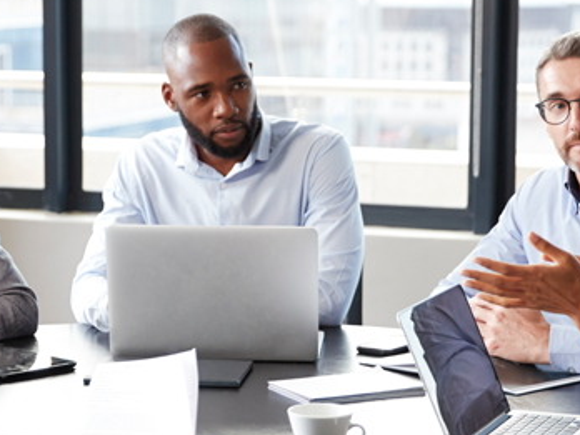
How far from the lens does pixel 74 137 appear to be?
13.6 ft

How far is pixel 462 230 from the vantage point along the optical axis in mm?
3806

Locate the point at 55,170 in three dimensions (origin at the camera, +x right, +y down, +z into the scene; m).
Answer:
(-0.82, -0.16, 4.08)

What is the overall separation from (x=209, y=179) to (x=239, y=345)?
858mm

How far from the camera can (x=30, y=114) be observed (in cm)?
425

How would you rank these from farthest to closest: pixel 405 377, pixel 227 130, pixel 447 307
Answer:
1. pixel 227 130
2. pixel 405 377
3. pixel 447 307

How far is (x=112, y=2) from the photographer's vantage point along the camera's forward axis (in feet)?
13.6

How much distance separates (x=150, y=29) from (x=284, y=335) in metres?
2.31

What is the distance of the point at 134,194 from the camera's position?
2901 mm

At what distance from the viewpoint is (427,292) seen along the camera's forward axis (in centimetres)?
362

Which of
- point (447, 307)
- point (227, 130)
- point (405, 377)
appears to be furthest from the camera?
point (227, 130)

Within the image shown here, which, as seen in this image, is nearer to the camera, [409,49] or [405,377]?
[405,377]

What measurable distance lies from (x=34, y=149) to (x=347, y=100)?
3.80 ft

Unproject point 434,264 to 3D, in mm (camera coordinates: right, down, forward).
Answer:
(450, 146, 3640)

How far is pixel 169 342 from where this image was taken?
6.83ft

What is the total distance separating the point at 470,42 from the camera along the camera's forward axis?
3.81 m

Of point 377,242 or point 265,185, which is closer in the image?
point 265,185

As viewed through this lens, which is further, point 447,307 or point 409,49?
point 409,49

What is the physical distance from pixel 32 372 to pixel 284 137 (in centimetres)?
108

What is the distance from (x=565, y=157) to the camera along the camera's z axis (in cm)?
251

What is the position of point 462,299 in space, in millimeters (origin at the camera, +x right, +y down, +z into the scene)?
(255, 121, 1724)

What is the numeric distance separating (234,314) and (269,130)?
90cm

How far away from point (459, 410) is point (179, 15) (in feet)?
9.11
